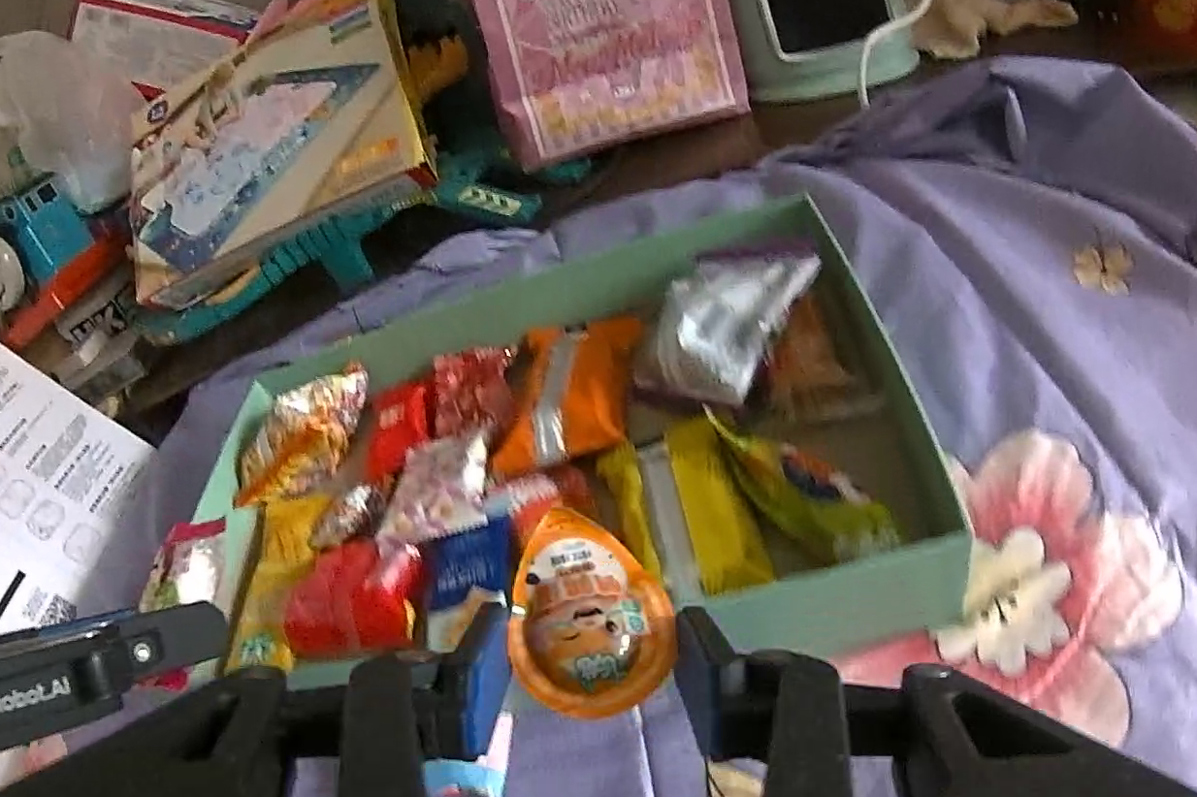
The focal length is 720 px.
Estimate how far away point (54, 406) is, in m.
0.623
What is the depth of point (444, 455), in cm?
37.3
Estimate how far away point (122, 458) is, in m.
0.651
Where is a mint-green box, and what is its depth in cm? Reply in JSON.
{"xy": [816, 612], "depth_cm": 23.0}
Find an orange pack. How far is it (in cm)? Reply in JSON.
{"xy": [590, 638], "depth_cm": 13.1}
